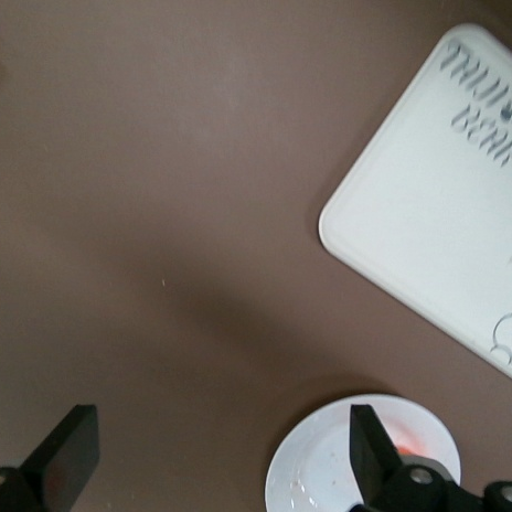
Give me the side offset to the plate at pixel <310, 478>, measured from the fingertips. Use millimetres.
Right by 79 millimetres
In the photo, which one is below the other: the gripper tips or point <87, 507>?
Point <87, 507>
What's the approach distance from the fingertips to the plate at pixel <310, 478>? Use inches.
Around 12.4 inches
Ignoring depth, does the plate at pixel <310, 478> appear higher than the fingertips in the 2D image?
No
